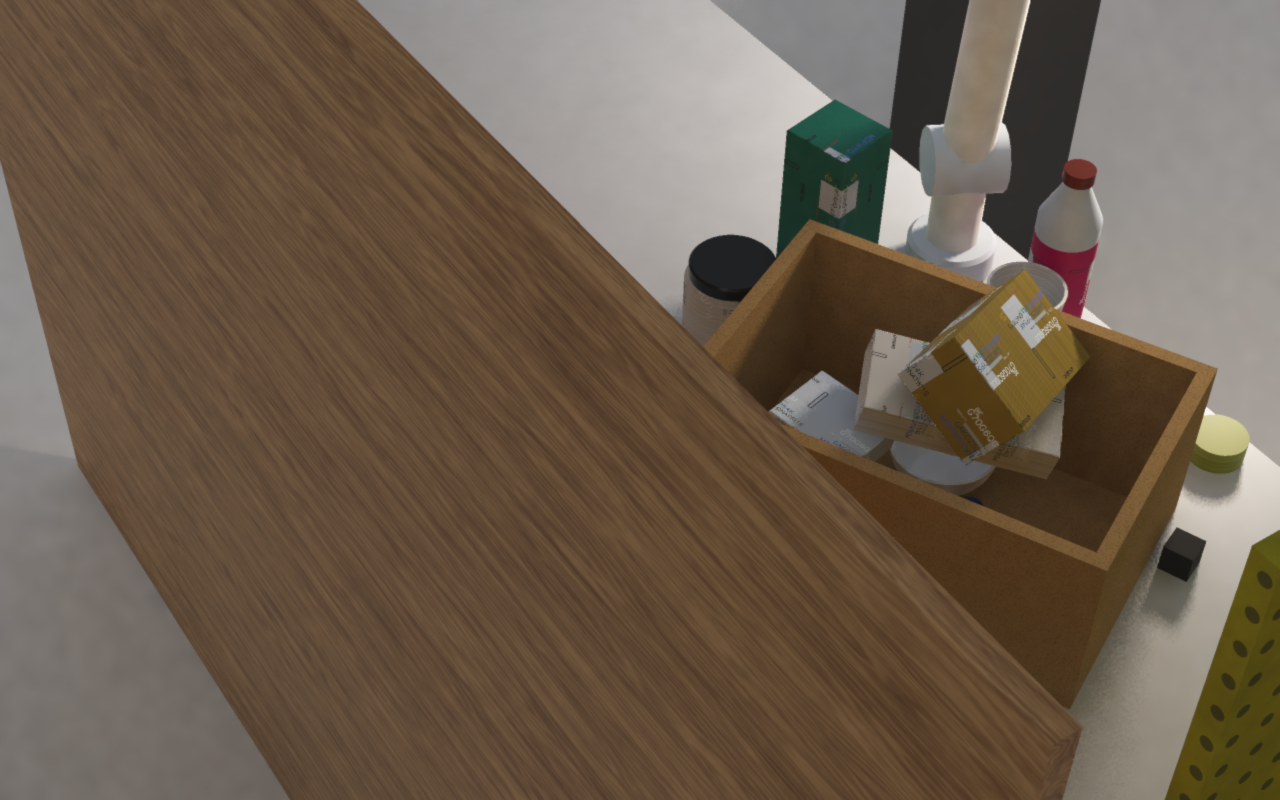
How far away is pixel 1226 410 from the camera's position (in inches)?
127.85

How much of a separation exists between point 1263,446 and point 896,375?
1.72 m

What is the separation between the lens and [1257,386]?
3.29 m

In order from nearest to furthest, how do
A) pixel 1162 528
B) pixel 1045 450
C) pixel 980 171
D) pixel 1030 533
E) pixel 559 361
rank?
pixel 559 361
pixel 1030 533
pixel 1045 450
pixel 1162 528
pixel 980 171

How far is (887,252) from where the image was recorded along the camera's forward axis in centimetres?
177.1

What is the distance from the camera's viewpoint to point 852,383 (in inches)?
74.15

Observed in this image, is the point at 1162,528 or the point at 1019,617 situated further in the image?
the point at 1162,528

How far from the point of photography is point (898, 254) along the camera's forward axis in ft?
5.81

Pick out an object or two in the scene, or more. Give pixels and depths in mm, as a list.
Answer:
- box [995, 367]: 1602 mm
- cylinder [1220, 444]: 1814 mm

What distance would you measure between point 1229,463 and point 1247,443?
2.5cm

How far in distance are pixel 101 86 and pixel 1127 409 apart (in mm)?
1089

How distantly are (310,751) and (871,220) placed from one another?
3.340 feet

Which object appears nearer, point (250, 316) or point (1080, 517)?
point (1080, 517)

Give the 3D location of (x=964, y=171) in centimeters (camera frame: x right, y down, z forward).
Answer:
(30.9, -21.7, 190.6)

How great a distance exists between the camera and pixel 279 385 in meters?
1.93

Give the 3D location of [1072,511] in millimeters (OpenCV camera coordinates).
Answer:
(384, 99, 1779)

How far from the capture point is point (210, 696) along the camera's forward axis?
2.80 metres

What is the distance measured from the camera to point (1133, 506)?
5.103 ft
